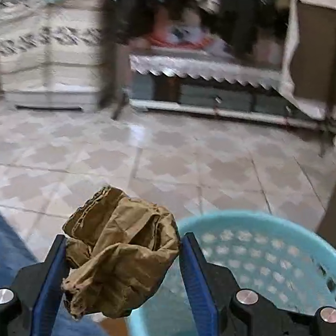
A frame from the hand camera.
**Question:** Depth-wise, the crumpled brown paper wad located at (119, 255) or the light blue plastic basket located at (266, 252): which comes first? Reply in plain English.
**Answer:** The crumpled brown paper wad is closer to the camera.

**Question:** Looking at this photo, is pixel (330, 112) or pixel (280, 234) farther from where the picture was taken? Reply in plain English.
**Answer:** Probably pixel (330, 112).

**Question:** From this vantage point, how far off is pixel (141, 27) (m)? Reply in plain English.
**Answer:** The camera is 1.75 meters from pixel (141, 27).

